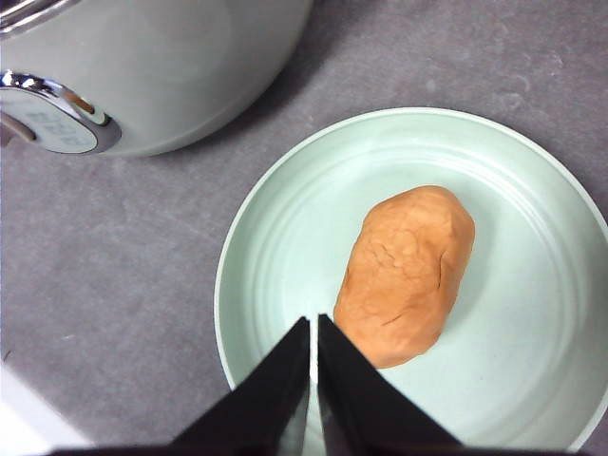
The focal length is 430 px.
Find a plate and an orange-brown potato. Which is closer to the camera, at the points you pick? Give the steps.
Plate: pixel (514, 374), depth ≈ 21.1 cm
Orange-brown potato: pixel (412, 247), depth ≈ 18.7 cm
Comparison: 18.7 < 21.1
Closer: orange-brown potato
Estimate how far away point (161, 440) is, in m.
0.255
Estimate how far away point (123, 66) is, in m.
0.207
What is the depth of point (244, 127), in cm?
29.8
